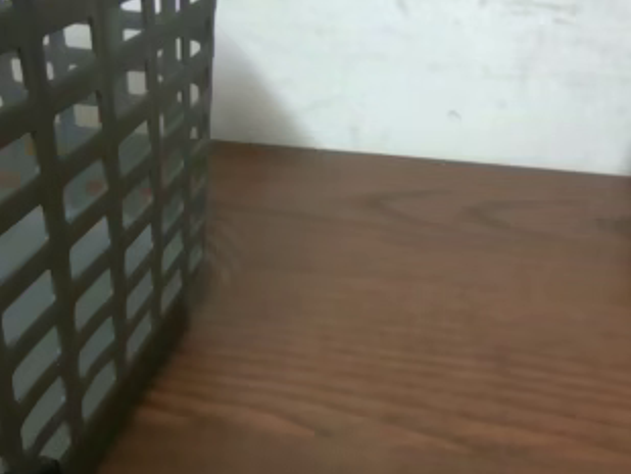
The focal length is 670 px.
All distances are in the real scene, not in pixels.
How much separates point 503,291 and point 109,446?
0.25 meters

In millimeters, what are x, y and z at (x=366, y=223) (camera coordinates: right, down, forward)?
(40, -10, 504)

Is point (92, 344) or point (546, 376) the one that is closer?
point (92, 344)

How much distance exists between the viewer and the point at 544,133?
0.58 metres

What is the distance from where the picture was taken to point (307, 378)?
0.35m

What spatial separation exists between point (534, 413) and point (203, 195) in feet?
0.68

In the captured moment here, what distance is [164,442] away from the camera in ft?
1.05

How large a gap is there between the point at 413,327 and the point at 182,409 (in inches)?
5.53

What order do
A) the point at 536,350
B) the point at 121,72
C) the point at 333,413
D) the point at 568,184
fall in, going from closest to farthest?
the point at 121,72 → the point at 333,413 → the point at 536,350 → the point at 568,184

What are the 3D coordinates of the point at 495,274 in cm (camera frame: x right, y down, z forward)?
(12.3, 2.6, 44.2)

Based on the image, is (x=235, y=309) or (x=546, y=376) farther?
(x=235, y=309)

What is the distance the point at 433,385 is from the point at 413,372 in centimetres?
1.4

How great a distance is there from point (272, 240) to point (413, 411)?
0.19 meters

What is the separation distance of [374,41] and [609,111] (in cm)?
21.4

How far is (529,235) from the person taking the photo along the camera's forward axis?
487 millimetres

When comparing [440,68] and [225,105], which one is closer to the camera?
[440,68]

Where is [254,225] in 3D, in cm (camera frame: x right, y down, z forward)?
(-4.4, -0.8, 50.0)

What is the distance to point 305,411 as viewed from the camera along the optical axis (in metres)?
0.33

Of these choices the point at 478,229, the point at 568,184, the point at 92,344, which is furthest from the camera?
the point at 568,184

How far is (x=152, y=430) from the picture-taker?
325 millimetres

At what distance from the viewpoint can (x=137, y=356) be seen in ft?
1.05

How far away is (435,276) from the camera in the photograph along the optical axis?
44.0cm

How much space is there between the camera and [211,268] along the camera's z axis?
1.476 feet
